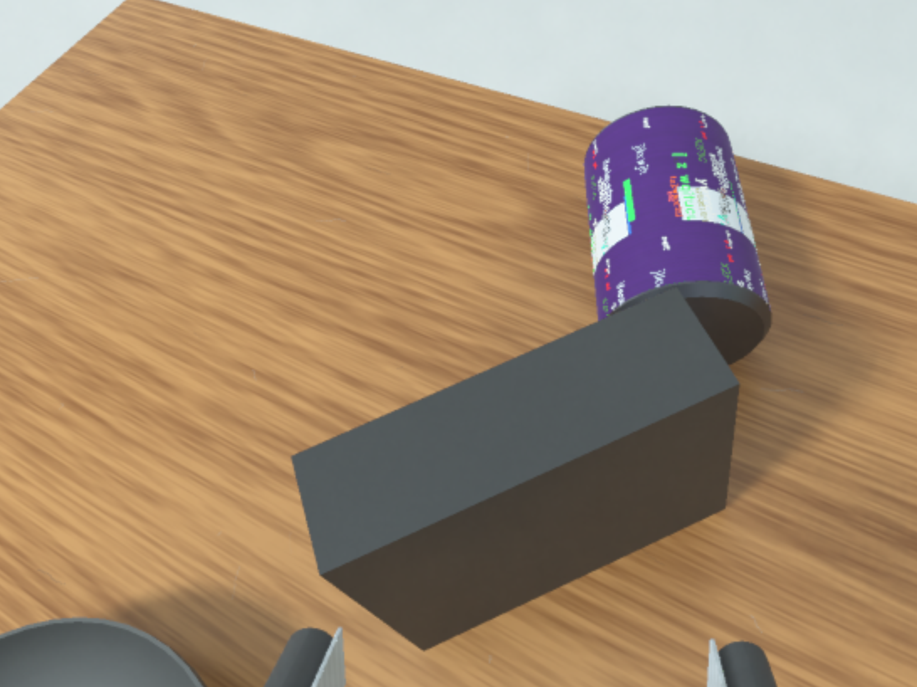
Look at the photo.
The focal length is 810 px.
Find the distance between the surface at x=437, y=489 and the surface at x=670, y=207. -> Roughly 0.16 m
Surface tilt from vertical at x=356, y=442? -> Roughly 90 deg
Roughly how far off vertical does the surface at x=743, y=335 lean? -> Roughly 0 deg
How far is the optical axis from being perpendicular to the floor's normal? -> Roughly 56 deg
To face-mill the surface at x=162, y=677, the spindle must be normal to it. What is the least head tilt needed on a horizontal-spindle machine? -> Roughly 48 deg
